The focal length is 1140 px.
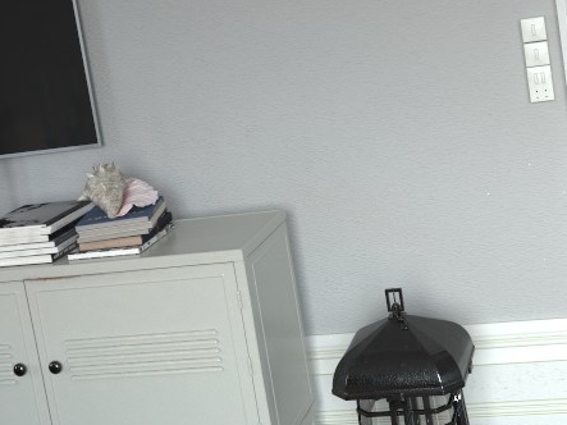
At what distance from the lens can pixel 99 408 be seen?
9.50 ft

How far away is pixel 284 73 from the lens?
3.09 m

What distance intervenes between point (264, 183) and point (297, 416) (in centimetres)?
64

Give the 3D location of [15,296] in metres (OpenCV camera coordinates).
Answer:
(-0.66, 0.20, 2.88)

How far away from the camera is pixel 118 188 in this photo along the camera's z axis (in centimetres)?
289

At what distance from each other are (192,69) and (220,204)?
1.28 feet

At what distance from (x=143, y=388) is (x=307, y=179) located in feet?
2.38

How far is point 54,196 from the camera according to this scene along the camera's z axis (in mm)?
3371

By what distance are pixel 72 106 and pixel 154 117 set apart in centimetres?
24

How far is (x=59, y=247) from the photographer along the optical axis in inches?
113

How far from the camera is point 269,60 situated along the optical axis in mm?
3091

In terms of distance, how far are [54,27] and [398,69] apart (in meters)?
0.98

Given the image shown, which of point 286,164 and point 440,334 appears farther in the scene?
point 286,164

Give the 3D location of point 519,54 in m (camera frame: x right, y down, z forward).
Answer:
(0.61, -0.41, 2.91)

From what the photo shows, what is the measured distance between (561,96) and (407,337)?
0.76m

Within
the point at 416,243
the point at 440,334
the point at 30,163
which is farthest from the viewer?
the point at 30,163

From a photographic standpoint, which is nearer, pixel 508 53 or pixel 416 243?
pixel 508 53

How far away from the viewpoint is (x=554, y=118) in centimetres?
293

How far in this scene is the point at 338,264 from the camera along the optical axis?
3188 millimetres

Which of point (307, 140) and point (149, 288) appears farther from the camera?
point (307, 140)

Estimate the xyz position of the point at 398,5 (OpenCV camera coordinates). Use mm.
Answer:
(305, -546, 2960)

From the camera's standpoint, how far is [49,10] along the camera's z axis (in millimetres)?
3186

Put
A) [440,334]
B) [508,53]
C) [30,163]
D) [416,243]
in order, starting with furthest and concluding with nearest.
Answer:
1. [30,163]
2. [416,243]
3. [508,53]
4. [440,334]
